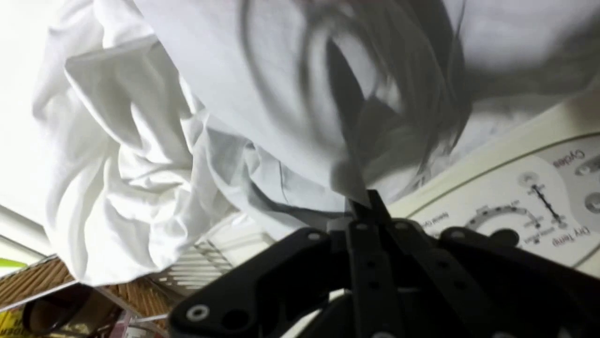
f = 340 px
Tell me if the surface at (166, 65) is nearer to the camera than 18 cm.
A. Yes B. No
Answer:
B
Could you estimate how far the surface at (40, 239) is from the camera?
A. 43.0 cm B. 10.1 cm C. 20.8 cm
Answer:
A
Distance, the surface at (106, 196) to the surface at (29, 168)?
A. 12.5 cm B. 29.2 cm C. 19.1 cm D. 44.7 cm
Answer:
C
